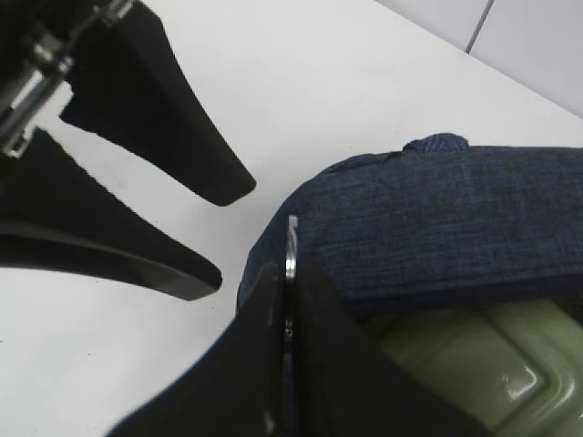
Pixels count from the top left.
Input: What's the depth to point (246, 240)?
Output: 0.384 m.
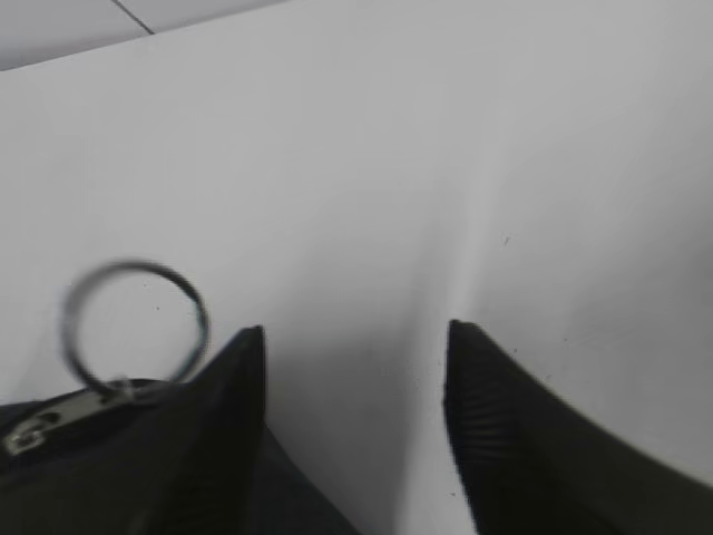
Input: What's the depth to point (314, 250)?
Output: 0.307 m.
